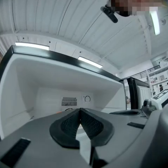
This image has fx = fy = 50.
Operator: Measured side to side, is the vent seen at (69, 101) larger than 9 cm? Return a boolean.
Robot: false
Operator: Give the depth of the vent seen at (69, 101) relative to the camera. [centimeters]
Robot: about 27.9 cm
